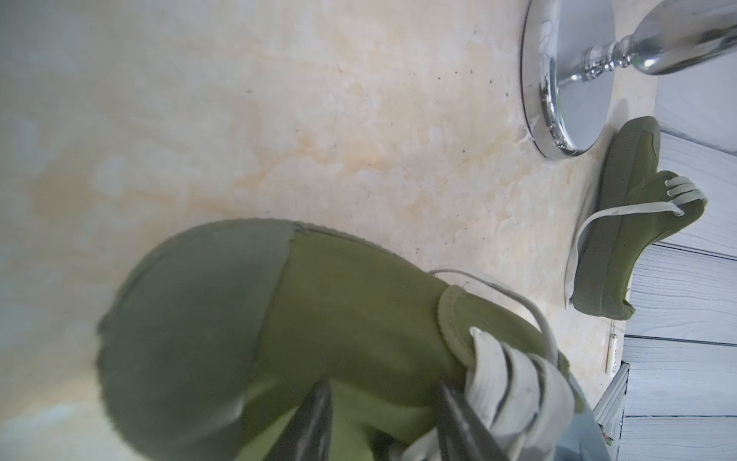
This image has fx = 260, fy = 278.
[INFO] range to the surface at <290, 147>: 4.5 inches.
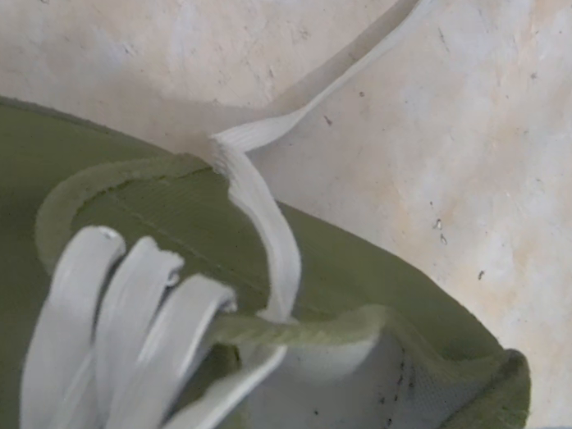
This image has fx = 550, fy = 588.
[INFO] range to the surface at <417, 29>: 9.7 inches.
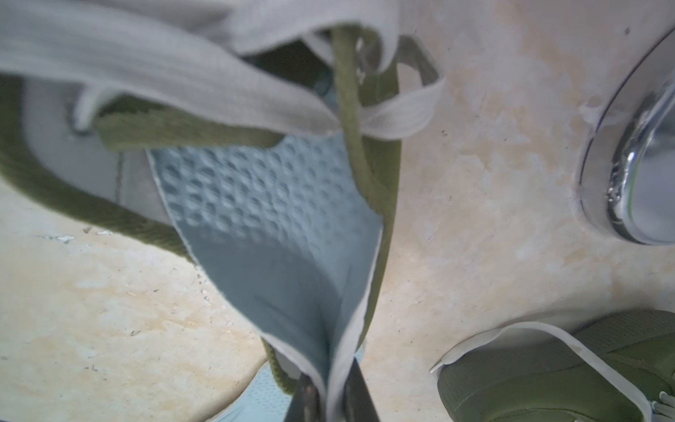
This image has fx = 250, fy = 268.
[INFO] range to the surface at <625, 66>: 6.0 inches.
